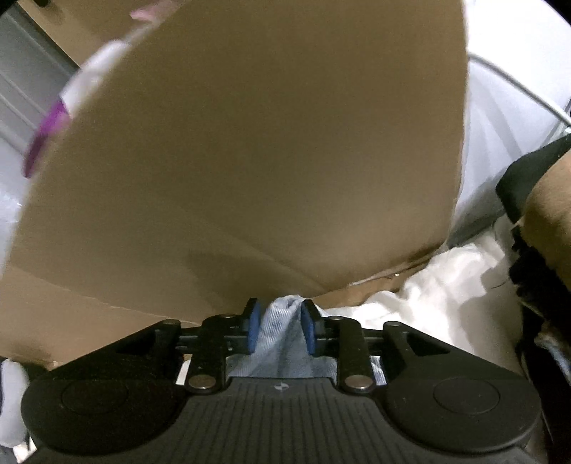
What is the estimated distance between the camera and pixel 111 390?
0.147 feet

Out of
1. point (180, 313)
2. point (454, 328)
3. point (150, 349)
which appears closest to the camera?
point (150, 349)

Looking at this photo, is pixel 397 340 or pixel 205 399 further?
pixel 397 340

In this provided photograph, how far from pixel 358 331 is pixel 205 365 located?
52 mm

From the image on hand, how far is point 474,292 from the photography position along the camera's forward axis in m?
0.161

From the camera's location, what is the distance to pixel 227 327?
0.087 m

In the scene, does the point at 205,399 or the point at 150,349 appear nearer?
the point at 205,399

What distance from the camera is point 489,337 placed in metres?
0.141

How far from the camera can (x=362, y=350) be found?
7.2 cm

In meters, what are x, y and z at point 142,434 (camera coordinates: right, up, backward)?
(-0.027, -0.037, -0.035)

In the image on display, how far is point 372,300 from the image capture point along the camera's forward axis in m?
0.197

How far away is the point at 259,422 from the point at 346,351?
36mm

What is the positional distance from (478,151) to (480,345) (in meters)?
0.136

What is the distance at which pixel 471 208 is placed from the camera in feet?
0.573

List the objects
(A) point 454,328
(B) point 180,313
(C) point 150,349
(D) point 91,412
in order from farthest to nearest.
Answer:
(B) point 180,313 > (A) point 454,328 > (C) point 150,349 > (D) point 91,412

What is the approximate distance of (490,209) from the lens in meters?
0.175

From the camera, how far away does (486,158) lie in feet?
0.436

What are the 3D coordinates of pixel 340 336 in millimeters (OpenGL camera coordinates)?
(19, -31, -82)

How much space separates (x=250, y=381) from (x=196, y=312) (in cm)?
14.7

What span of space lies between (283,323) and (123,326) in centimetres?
16.5

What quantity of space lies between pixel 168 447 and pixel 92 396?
0.079ft

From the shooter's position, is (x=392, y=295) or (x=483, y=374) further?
(x=392, y=295)

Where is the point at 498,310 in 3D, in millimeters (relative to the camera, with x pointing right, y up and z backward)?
(161, -51, -146)
